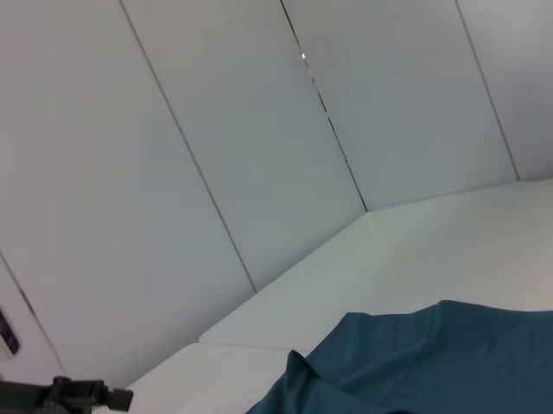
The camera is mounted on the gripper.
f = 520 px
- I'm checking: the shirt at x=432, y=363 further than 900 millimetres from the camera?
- no
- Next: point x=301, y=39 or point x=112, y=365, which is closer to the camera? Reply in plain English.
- Point x=112, y=365 is closer to the camera.
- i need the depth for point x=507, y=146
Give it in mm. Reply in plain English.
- The depth is 1031 millimetres.
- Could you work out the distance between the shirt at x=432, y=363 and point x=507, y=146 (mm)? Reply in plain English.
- The distance is about 630 millimetres.
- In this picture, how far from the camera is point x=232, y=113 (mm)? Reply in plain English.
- About 1130 millimetres.
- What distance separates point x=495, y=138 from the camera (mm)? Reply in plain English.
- It's roughly 1041 millimetres from the lens.
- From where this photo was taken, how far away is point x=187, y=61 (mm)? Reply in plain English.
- Point x=187, y=61 sits about 1074 millimetres away.
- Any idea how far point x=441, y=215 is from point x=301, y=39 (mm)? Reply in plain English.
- Best guess: 532 millimetres.
